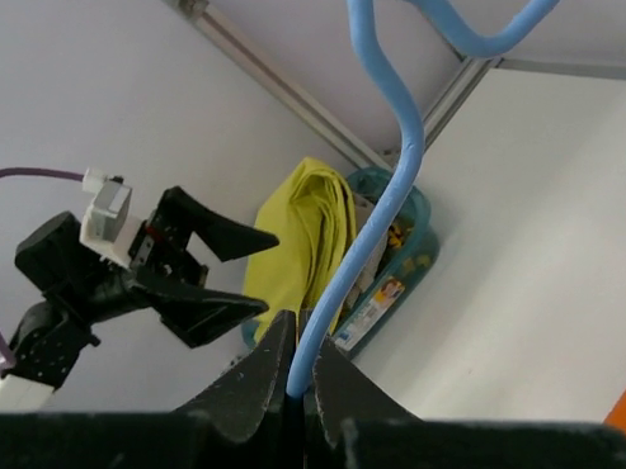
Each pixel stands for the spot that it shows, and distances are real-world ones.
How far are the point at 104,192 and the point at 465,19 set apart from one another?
0.696m

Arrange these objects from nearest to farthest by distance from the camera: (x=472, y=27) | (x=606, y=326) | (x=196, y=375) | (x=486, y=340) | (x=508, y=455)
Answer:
(x=508, y=455) < (x=606, y=326) < (x=486, y=340) < (x=472, y=27) < (x=196, y=375)

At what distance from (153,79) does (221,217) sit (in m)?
0.329

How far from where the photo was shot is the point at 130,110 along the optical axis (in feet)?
2.421

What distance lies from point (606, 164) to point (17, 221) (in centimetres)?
80.9

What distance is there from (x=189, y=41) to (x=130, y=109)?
13.3cm

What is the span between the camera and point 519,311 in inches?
23.23

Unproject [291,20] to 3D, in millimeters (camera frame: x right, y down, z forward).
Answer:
(-34, -336, 790)

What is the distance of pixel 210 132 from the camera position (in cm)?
79.3

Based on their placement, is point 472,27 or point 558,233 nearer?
point 558,233

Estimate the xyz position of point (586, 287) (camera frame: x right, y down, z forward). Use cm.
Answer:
(30.2, 5.8, 54.7)

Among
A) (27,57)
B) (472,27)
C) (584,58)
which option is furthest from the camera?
(472,27)

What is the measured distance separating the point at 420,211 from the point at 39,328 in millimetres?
484

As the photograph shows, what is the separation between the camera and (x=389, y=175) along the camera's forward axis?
79.1 cm

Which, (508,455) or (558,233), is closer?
(508,455)

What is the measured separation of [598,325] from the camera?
0.516 meters

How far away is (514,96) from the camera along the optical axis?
79.5 cm

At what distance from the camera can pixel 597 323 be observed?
517 mm

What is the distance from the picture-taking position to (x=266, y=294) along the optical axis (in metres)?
0.733

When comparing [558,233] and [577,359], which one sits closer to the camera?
[577,359]

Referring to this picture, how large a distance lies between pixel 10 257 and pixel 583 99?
862mm

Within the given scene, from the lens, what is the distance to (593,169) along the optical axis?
61.9 cm

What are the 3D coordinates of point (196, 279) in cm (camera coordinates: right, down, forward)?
(-12.2, 4.7, 52.0)
